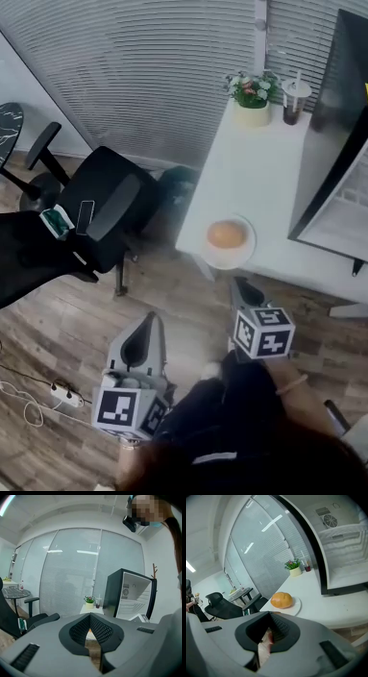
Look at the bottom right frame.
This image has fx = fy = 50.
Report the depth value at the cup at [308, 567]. The depth is 49.0cm.
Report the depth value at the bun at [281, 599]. The depth is 19.7cm.
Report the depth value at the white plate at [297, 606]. The depth is 20.7cm.
